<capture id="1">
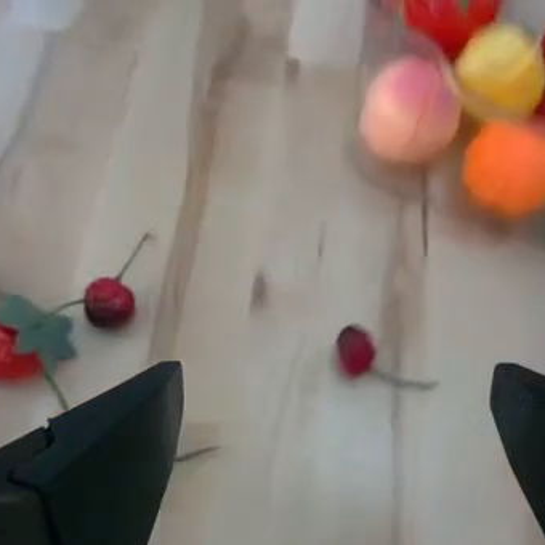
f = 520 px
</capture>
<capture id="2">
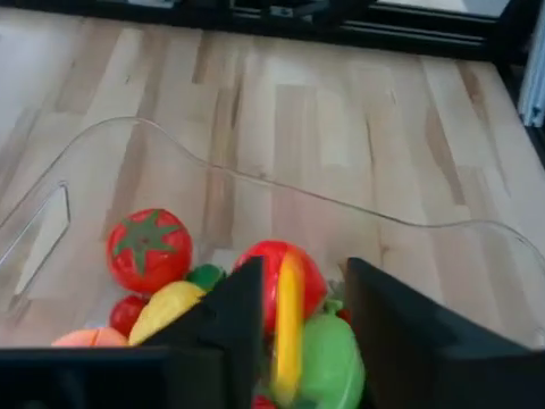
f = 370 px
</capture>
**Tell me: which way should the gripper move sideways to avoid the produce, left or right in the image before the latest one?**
left

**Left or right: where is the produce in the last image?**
left

